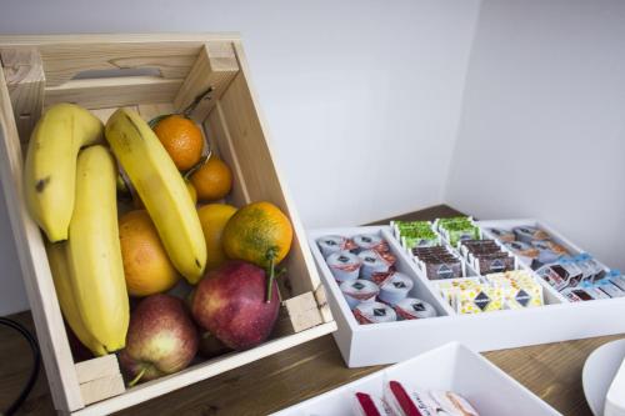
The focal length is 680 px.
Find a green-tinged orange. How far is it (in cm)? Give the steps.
Pixel: (258, 235)
Opposite edges: (223, 239), (291, 230)
Apparent size = √((291 - 223)² + (239 - 230)²) = 69 px
Actual size ≈ 6.1 cm
Depth = focal length × actual size / apparent size = 680 × 6.1 / 69 = 60.1 cm
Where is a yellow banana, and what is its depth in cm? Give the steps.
Pixel: (98, 251)
Opposite edges: (90, 146), (105, 349)
Apparent size = √((105 - 90)² + (349 - 146)²) = 204 px
Actual size ≈ 15.8 cm
Depth = focal length × actual size / apparent size = 680 × 15.8 / 204 = 52.7 cm
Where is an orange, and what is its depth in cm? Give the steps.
Pixel: (144, 256)
Opposite edges: (130, 211), (155, 292)
Apparent size = √((155 - 130)² + (292 - 211)²) = 85 px
Actual size ≈ 7.3 cm
Depth = focal length × actual size / apparent size = 680 × 7.3 / 85 = 58.4 cm
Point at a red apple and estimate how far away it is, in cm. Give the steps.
Pixel: (158, 339)
Opposite edges: (133, 384), (178, 299)
Apparent size = √((178 - 133)² + (384 - 299)²) = 96 px
Actual size ≈ 7.8 cm
Depth = focal length × actual size / apparent size = 680 × 7.8 / 96 = 55.2 cm
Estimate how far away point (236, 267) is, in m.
0.587
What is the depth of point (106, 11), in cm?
68.7
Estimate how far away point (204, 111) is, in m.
0.739
